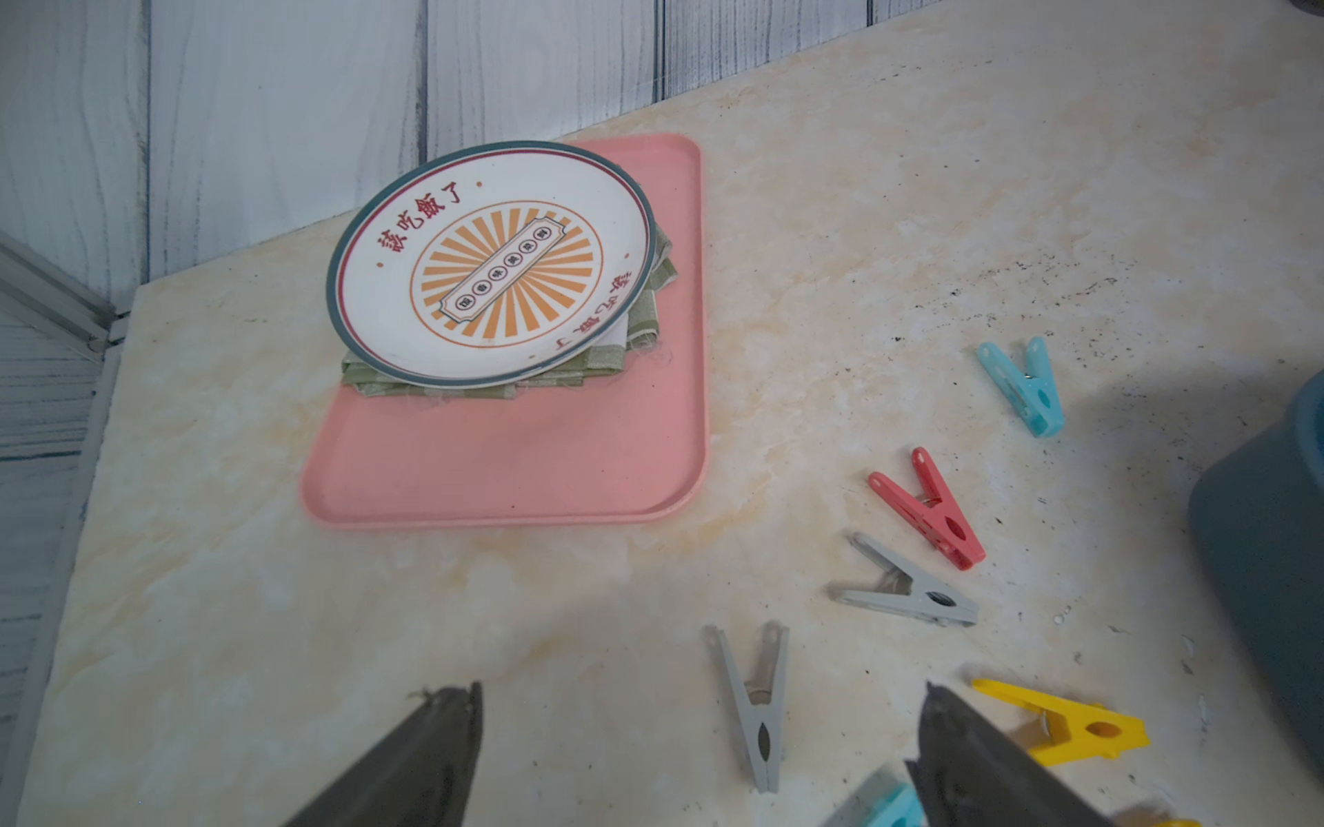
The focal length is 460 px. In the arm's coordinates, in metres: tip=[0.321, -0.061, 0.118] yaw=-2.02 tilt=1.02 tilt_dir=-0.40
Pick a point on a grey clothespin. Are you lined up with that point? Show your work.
Grey clothespin: pixel (755, 708)
Spot straight below the gripper: (700, 719)
Offset right in the image ≈ 0.022 m
Offset up in the image ≈ 0.003 m
Image right, in the arm's axes = (cos(yaw), sin(yaw)) = (cos(-2.02), sin(-2.02)) = (-0.434, -0.901)
Image up, in the arm's axes = (-sin(yaw), cos(yaw)) = (0.901, -0.434)
Move = offset right · image right + offset up · image up = 0.022 · (-0.434, -0.901) + 0.003 · (0.901, -0.434) = (-0.007, -0.021) m
Goal = tip + move = (0.321, -0.061) + (-0.007, -0.021) = (0.314, -0.082) m
Distance to move = √((-0.007)² + (-0.021)²) = 0.022 m
Lined up (within 0.02 m)? 0.022 ≥ 0.02, so no
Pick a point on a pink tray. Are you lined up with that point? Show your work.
Pink tray: pixel (503, 457)
Spot straight below the gripper: (700, 719)
Offset right in the image ≈ -0.104 m
Offset up in the image ≈ 0.116 m
Image right, in the arm's axes = (cos(yaw), sin(yaw)) = (cos(-2.02), sin(-2.02)) = (-0.434, -0.901)
Image up, in the arm's axes = (-sin(yaw), cos(yaw)) = (0.901, -0.434)
Move = offset right · image right + offset up · image up = -0.104 · (-0.434, -0.901) + 0.116 · (0.901, -0.434) = (0.150, 0.043) m
Goal = tip + move = (0.321, -0.061) + (0.150, 0.043) = (0.471, -0.018) m
Distance to move = √(0.150² + 0.043²) = 0.156 m
Lined up (within 0.02 m)? 0.156 ≥ 0.02, so no
